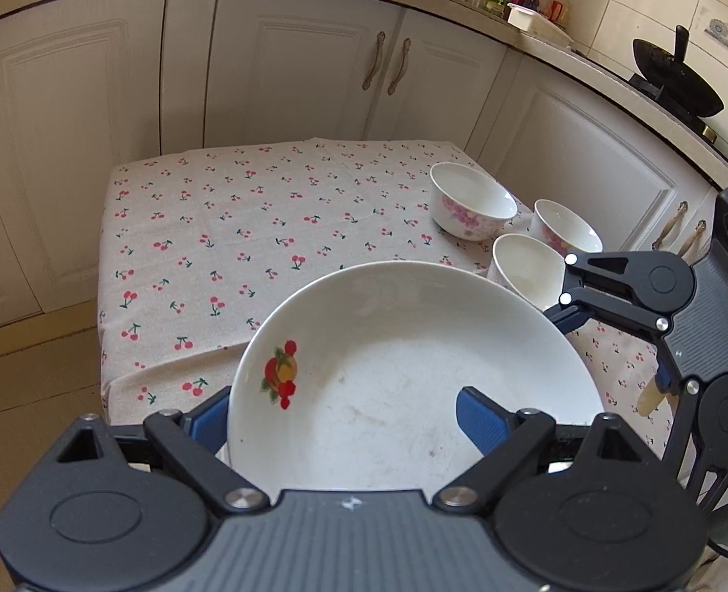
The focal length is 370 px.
Q1. Which object, the surface at 425,385 or the surface at 304,235, has more distance to the camera? Format: JSON
A1. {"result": "surface at 304,235"}

Q2. Do you have the table in sight? Format: JSON
A2. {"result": true}

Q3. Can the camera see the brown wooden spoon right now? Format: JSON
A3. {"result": false}

Q4. please estimate depth for the surface at 381,79
Answer in centimeters. Round it. Format: JSON
A4. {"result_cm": 71}

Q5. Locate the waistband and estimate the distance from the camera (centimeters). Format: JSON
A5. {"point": null, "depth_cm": null}

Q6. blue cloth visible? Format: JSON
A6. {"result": false}

